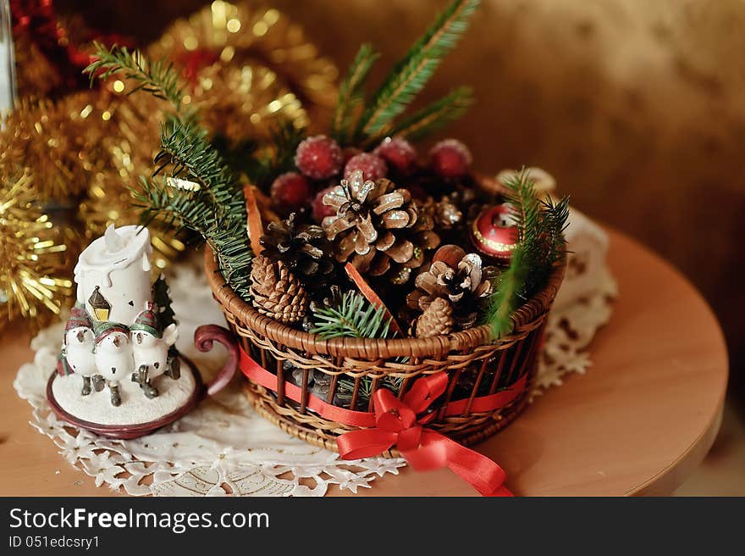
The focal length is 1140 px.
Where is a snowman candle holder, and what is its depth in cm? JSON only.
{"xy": [121, 344], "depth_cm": 63.2}
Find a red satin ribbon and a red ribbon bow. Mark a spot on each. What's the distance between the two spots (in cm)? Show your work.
Red satin ribbon: pixel (368, 416), depth ≈ 64.4 cm
Red ribbon bow: pixel (421, 438), depth ≈ 64.5 cm
Gap in the image plane ≈ 3.2 cm
Depth gap = 64.5 - 64.4 = 0.1 cm
Total distance = √(gap in the image plane² + depth gap²) = √(3.2² + 0.1²) = 3.2 cm
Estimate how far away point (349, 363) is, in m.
0.616
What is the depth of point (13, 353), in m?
0.736
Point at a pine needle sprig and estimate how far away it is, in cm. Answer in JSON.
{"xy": [527, 251], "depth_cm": 63.4}
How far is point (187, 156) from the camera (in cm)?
64.0
